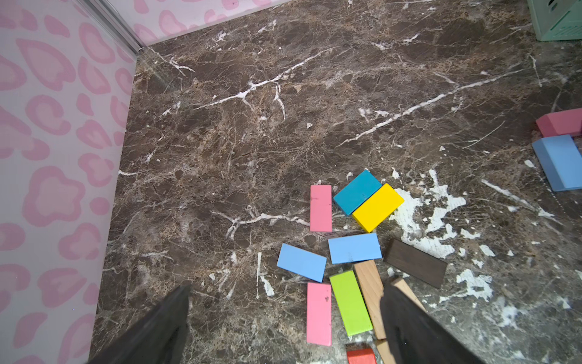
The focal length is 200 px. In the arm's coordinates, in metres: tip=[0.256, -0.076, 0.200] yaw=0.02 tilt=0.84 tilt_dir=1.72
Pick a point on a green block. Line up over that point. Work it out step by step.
Green block: at (344, 284)
Going straight down, the gripper lands at: (305, 276)
Gap right in the picture ≈ 0.046 m
Gap up in the picture ≈ -0.009 m
Picture right, in the arm's axes = (cos(yaw), sin(yaw)) = (cos(0.02), sin(0.02)) = (1.000, 0.020)
Picture up, in the arm's axes = (-sin(yaw), cos(yaw)) = (-0.020, 1.000)
Move = gap right × picture right + gap up × picture up = 0.046 × (1.000, 0.020) + (-0.009) × (-0.020, 1.000) = (0.046, -0.008) m
Target = tip + move = (0.256, -0.076) + (0.046, -0.008) = (0.302, -0.084) m
Length of the move = √(0.046² + (-0.008)²) = 0.047 m
Lined up to begin with (within 0.02 m)? 0.047 ≥ 0.02, so no
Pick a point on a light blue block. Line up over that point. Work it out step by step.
Light blue block: at (356, 248)
Going straight down, the gripper lands at: (305, 276)
Gap right in the picture ≈ 0.065 m
Gap up in the picture ≈ 0.030 m
Picture right, in the arm's axes = (cos(yaw), sin(yaw)) = (cos(0.02), sin(0.02)) = (1.000, 0.020)
Picture up, in the arm's axes = (-sin(yaw), cos(yaw)) = (-0.020, 1.000)
Move = gap right × picture right + gap up × picture up = 0.065 × (1.000, 0.020) + 0.030 × (-0.020, 1.000) = (0.064, 0.031) m
Target = tip + move = (0.256, -0.076) + (0.064, 0.031) = (0.320, -0.045) m
Length of the move = √(0.064² + 0.031²) = 0.071 m
Lined up to begin with (within 0.02 m)? 0.071 ≥ 0.02, so no
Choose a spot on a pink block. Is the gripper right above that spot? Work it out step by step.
Pink block: at (318, 290)
Going straight down, the gripper lands at: (305, 276)
Gap right in the picture ≈ 0.015 m
Gap up in the picture ≈ -0.014 m
Picture right, in the arm's axes = (cos(yaw), sin(yaw)) = (cos(0.02), sin(0.02)) = (1.000, 0.020)
Picture up, in the arm's axes = (-sin(yaw), cos(yaw)) = (-0.020, 1.000)
Move = gap right × picture right + gap up × picture up = 0.015 × (1.000, 0.020) + (-0.014) × (-0.020, 1.000) = (0.015, -0.014) m
Target = tip + move = (0.256, -0.076) + (0.015, -0.014) = (0.271, -0.090) m
Length of the move = √(0.015² + (-0.014)²) = 0.021 m
Lined up (within 0.02 m)? 0.021 ≥ 0.02, so no
